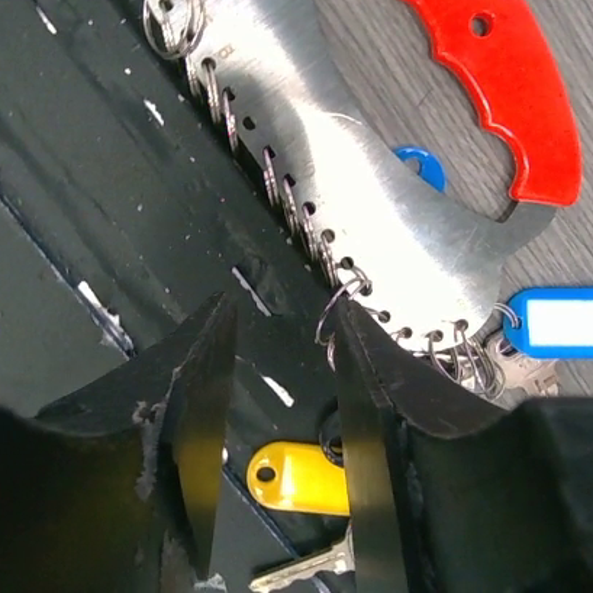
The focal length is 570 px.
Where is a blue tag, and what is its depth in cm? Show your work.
Pixel: (567, 324)
Edge pixels: (582, 287), (582, 358)
Size in pixels = 358 - 287 = 71 px
Physical size ~ 2.2 cm
Depth = focal length * physical size / size in pixels = 570 * 2.2 / 71 = 17.7 cm
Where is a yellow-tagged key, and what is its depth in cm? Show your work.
Pixel: (289, 476)
Edge pixels: (296, 510), (302, 444)
Size in pixels = sqrt((302 - 296)**2 + (510 - 444)**2) = 66 px
Physical size ~ 2.2 cm
Depth = focal length * physical size / size in pixels = 570 * 2.2 / 66 = 19.0 cm
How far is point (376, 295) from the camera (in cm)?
17.3
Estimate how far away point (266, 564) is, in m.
0.182
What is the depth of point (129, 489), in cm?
5.3
